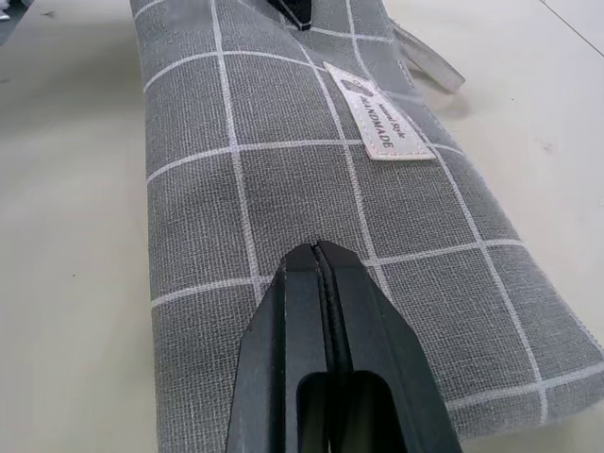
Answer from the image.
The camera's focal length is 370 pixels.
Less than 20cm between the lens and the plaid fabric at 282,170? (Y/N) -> Y
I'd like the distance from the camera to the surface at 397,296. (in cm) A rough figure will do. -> The camera is 10cm from the surface at 397,296.
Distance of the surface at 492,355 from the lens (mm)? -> 92mm or so.
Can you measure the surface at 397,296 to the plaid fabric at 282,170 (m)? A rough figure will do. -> approx 0.05m
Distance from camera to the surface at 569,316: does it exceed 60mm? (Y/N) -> Y
